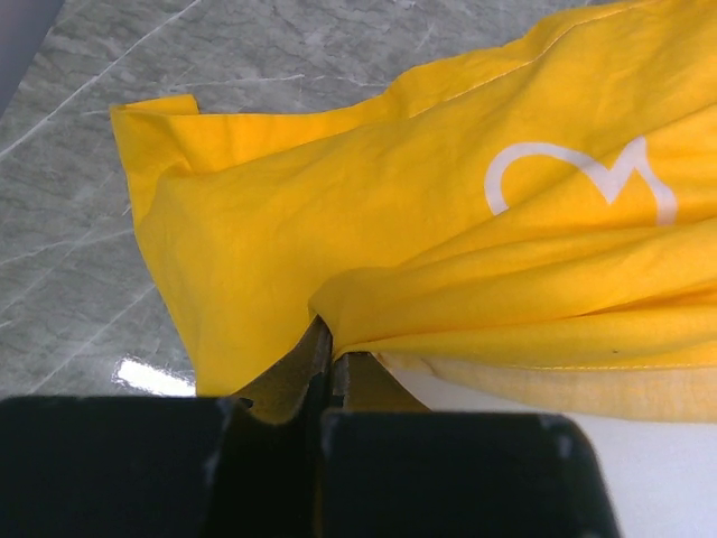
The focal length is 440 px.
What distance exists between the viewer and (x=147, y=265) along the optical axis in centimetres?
27.9

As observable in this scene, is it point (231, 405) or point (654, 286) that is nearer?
point (231, 405)

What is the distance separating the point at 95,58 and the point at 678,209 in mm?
348

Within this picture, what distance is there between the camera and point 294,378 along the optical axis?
9.1 centimetres

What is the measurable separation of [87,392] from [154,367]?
0.045 metres

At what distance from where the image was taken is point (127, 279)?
29.5 centimetres

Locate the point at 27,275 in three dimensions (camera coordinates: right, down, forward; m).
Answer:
(-0.215, 0.002, 0.284)

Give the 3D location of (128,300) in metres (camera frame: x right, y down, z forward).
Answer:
(-0.155, 0.020, 0.295)

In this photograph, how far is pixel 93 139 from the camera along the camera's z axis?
0.955 ft

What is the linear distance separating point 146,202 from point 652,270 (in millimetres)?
275

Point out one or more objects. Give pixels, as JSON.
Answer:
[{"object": "white pillow", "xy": [627, 472]}, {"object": "yellow pillowcase", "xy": [370, 214]}]

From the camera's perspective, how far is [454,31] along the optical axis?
0.339m

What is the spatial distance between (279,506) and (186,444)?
3.2cm

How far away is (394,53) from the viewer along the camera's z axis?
1.083 feet

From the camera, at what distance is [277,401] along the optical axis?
7.7 centimetres

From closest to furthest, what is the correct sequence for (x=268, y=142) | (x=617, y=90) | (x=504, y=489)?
(x=504, y=489)
(x=617, y=90)
(x=268, y=142)

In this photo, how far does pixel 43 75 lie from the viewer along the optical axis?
0.936 feet

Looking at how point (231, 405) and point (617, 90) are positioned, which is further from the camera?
point (617, 90)
